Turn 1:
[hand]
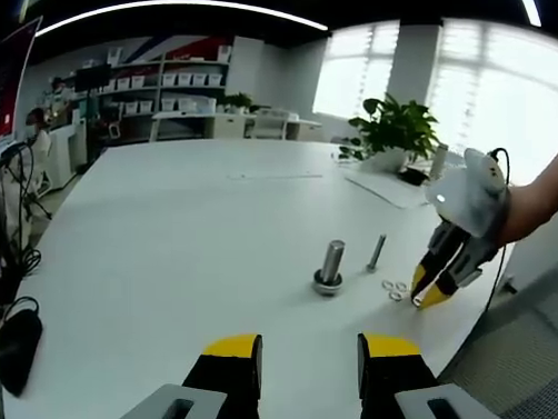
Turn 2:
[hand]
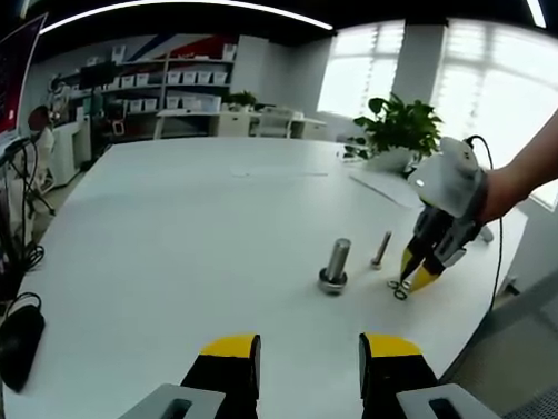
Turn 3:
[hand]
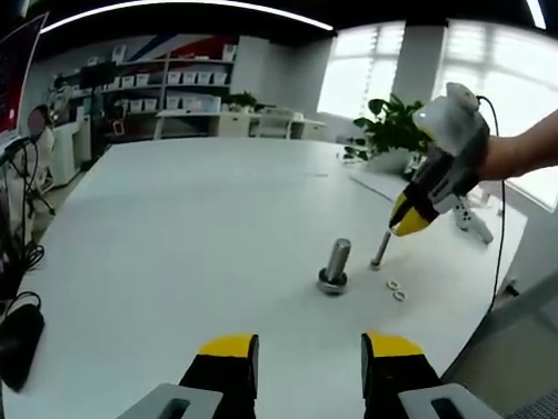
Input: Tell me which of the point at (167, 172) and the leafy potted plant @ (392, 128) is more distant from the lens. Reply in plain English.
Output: Of the point at (167, 172) and the leafy potted plant @ (392, 128), the more distant from the viewpoint is the leafy potted plant @ (392, 128).
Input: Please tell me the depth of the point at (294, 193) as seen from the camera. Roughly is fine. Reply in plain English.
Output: From where the picture was taken, the point at (294, 193) is about 540 millimetres away.
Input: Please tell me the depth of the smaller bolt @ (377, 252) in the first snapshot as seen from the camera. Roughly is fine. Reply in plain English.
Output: The depth of the smaller bolt @ (377, 252) in the first snapshot is 306 millimetres.
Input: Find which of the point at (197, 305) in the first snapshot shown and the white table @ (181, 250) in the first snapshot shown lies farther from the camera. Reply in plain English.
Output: Of the point at (197, 305) in the first snapshot shown and the white table @ (181, 250) in the first snapshot shown, the one sitting further away is the white table @ (181, 250) in the first snapshot shown.
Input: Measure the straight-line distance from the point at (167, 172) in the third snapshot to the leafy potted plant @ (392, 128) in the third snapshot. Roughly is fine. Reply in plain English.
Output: The distance of the point at (167, 172) in the third snapshot from the leafy potted plant @ (392, 128) in the third snapshot is about 880 millimetres.
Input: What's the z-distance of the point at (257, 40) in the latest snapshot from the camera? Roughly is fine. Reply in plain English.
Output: The camera sees the point at (257, 40) in the latest snapshot at a depth of 4724 millimetres.
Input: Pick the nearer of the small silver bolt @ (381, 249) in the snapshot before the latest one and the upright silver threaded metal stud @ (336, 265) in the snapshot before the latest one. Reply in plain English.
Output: Looking at the small silver bolt @ (381, 249) in the snapshot before the latest one and the upright silver threaded metal stud @ (336, 265) in the snapshot before the latest one, the camera sits closer to the upright silver threaded metal stud.
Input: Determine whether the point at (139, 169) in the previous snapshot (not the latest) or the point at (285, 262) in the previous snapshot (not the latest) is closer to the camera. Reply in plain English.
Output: Comparing how far the point at (139, 169) in the previous snapshot (not the latest) and the point at (285, 262) in the previous snapshot (not the latest) are from the camera, the nearer is the point at (285, 262) in the previous snapshot (not the latest).
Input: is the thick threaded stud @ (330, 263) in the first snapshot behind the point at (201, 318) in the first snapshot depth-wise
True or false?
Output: true
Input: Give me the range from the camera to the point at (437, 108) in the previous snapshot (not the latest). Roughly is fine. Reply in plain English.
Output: The point at (437, 108) in the previous snapshot (not the latest) appears at a camera distance of 2201 millimetres.
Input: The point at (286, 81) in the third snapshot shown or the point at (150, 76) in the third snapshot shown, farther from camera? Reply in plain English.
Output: Measured from the camera, the farther of the point at (286, 81) in the third snapshot shown and the point at (150, 76) in the third snapshot shown is the point at (286, 81) in the third snapshot shown.
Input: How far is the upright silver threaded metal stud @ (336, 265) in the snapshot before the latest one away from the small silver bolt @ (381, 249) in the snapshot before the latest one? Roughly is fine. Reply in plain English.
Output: distance from the upright silver threaded metal stud @ (336, 265) in the snapshot before the latest one to the small silver bolt @ (381, 249) in the snapshot before the latest one is roughly 97 millimetres
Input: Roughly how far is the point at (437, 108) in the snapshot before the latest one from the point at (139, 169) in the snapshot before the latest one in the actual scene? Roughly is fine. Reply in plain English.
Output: In the real scene, the point at (437, 108) in the snapshot before the latest one and the point at (139, 169) in the snapshot before the latest one are separated by 3029 millimetres, point to point.
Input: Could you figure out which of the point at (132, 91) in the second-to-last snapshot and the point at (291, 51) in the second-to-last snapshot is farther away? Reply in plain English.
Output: As for the point at (132, 91) in the second-to-last snapshot and the point at (291, 51) in the second-to-last snapshot, the farther away is the point at (291, 51) in the second-to-last snapshot.
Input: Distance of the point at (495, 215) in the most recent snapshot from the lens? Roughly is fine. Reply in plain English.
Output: The distance from the camera to the point at (495, 215) in the most recent snapshot is 770 millimetres.
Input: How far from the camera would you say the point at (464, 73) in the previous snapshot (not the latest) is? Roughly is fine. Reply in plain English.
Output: From the lens, the point at (464, 73) in the previous snapshot (not the latest) is about 1768 millimetres away.
